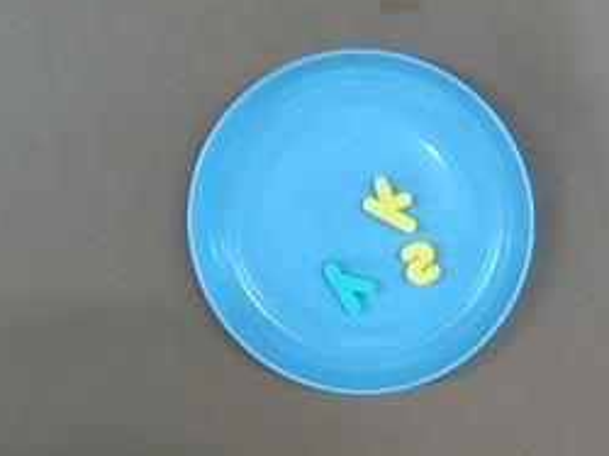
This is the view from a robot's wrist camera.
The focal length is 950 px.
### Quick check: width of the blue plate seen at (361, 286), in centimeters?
19.7cm

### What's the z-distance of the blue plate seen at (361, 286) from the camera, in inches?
22.0in

